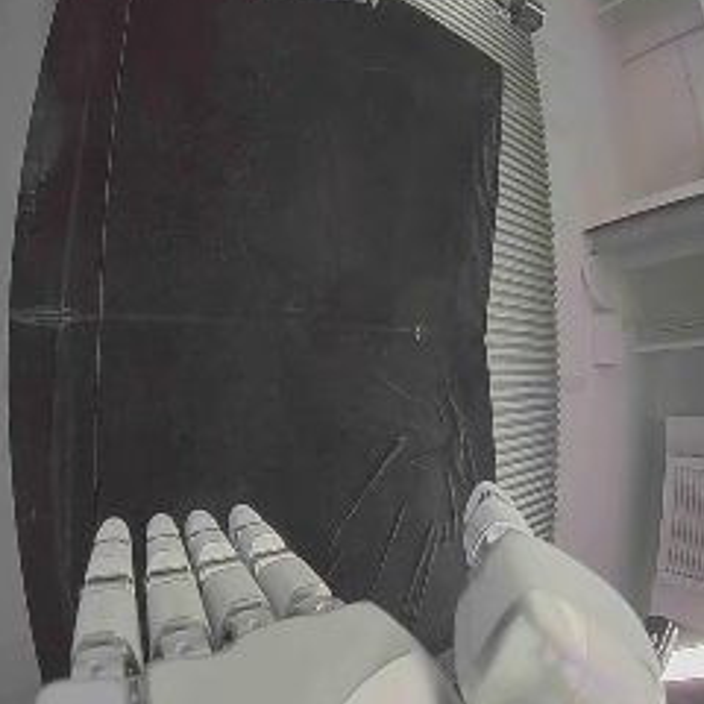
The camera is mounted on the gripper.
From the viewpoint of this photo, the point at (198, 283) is 0.848 m away.
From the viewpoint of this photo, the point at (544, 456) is 1.517 m away.
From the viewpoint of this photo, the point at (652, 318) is 1.901 m away.
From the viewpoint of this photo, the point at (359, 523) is 1.023 m away.
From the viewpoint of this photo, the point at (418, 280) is 1.151 m away.
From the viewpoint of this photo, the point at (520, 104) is 1.612 m away.
